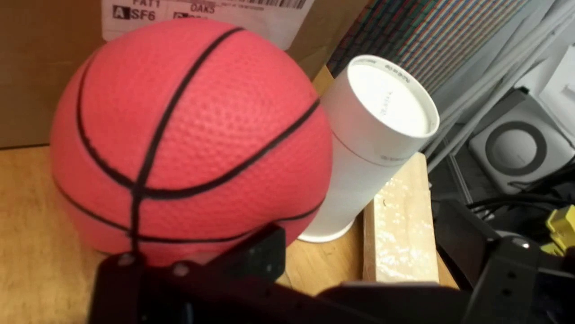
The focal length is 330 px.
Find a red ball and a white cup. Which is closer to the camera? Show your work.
Red ball: pixel (190, 142), depth ~ 9.7 cm
White cup: pixel (380, 108), depth ~ 16.8 cm
Depths: 9.7 < 16.8
Closer to the camera: red ball
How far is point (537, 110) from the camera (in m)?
1.825
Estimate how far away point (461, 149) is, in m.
2.030
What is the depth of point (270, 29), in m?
0.161
